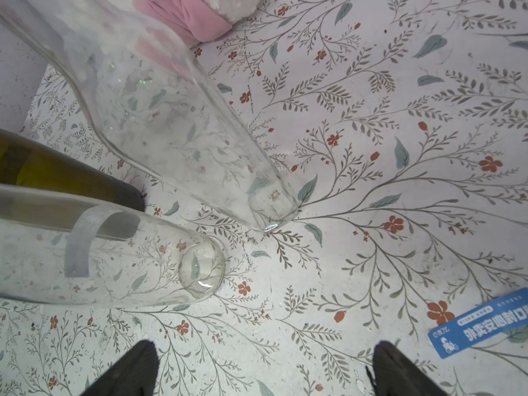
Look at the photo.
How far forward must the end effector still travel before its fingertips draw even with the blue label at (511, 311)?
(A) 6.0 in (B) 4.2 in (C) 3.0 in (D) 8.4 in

C

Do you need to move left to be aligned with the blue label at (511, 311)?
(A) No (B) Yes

A

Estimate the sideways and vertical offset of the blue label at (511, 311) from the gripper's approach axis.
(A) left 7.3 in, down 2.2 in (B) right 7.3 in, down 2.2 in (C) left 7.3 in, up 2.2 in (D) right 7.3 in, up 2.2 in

B

